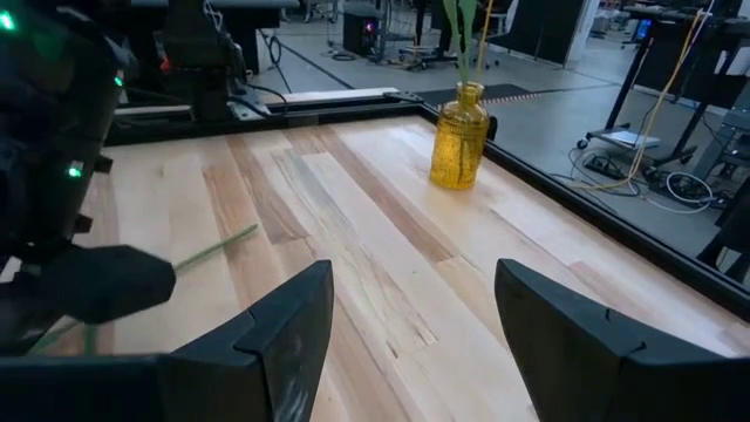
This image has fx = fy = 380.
Query: What's the overall length of the yellow vase? Reply in plain English.
Result: I'd say 135 millimeters.
Query: Does the width of the yellow vase exceed 80 millimeters?
Result: No
